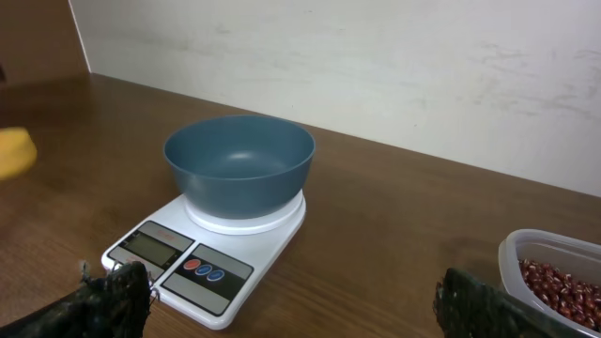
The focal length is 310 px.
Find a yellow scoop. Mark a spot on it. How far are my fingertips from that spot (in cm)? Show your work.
Where the fingertips would meet: pixel (297, 280), depth ≈ 9.5 cm
Yellow scoop: pixel (17, 148), depth ≈ 29.5 cm
Forward = object depth - fingertip depth = 29.5 - 9.5 = 20.0 cm
Right of the fingertips ≈ -27.4 cm
Down from the fingertips ≈ -5.4 cm
Distance = sqrt(forward^2 + right^2 + down^2) = sqrt(20.0^2 + (-27.4)^2 + (-5.4)^2) = 34.3 cm
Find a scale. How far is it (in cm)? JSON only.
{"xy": [208, 254], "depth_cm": 30.4}
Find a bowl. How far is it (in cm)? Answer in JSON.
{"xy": [238, 156], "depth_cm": 42.4}
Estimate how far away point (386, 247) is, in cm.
36.2
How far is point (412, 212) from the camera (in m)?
0.43
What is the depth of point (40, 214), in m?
0.37
